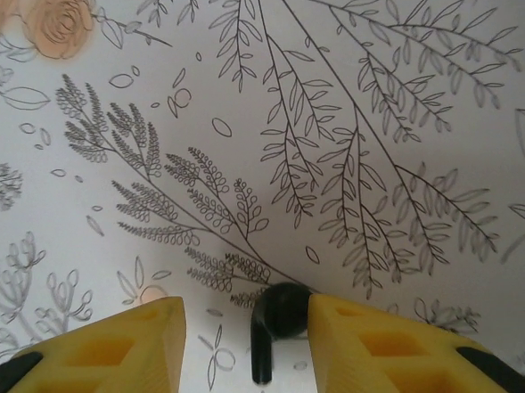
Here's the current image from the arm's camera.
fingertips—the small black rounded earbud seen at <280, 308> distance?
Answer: 0.010 m
